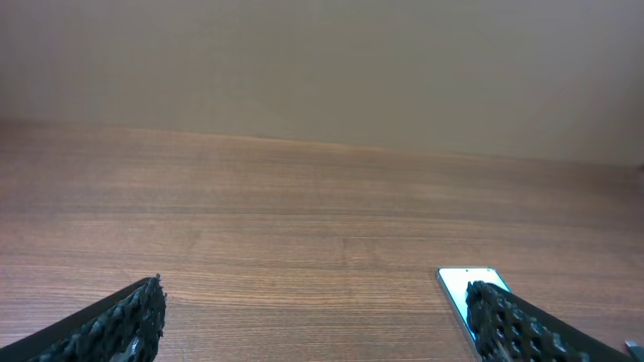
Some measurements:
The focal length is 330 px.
Prompt: Project the fingertip-to-phone near (455,277) vector onto the approach axis: how long is it (inches)? No need to be exact. Say it as you would aloud.
Response: Eight inches.

Prompt: The phone near (455,277): left or right of the hand?
Response: Right.

